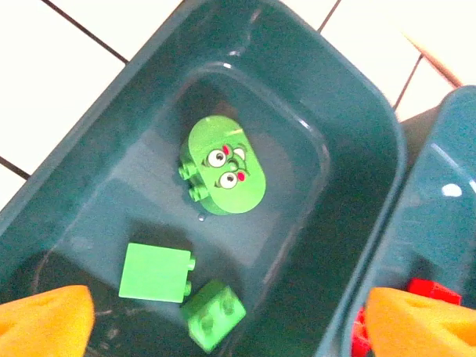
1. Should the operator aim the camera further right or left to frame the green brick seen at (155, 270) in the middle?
Left.
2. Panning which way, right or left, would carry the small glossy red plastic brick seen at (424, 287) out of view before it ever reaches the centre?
Left.
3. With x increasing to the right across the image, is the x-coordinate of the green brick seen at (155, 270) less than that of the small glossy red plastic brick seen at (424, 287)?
Yes.
